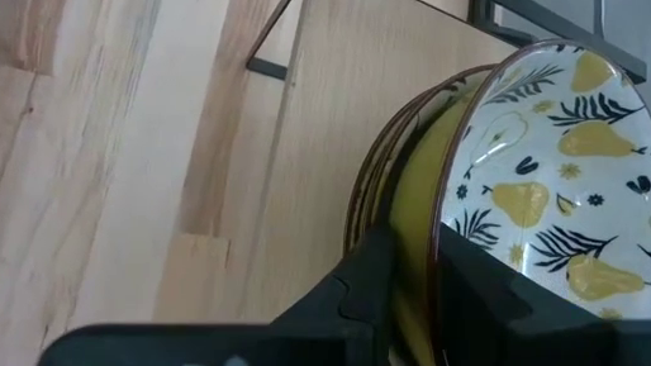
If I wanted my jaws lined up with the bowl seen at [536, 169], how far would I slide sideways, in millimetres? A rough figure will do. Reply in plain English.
Taken left-right from the claw, the bowl seen at [536, 169] is located 55 millimetres to the right.

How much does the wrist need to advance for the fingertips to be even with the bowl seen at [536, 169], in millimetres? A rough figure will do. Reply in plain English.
The along-axis distance from the fingertips to the bowl seen at [536, 169] works out to 55 millimetres.

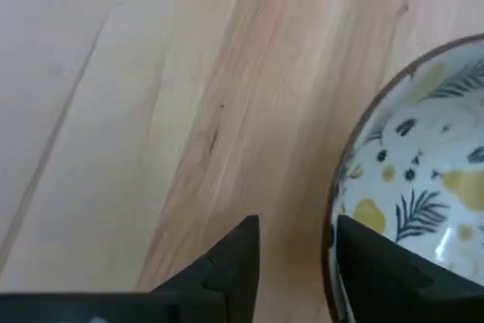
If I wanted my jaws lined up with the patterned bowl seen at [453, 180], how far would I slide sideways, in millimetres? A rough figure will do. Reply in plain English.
Taken left-right from the claw, the patterned bowl is located 68 millimetres to the right.

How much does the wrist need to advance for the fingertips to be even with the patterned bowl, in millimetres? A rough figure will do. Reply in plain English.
The along-axis distance from the fingertips to the patterned bowl works out to 25 millimetres.

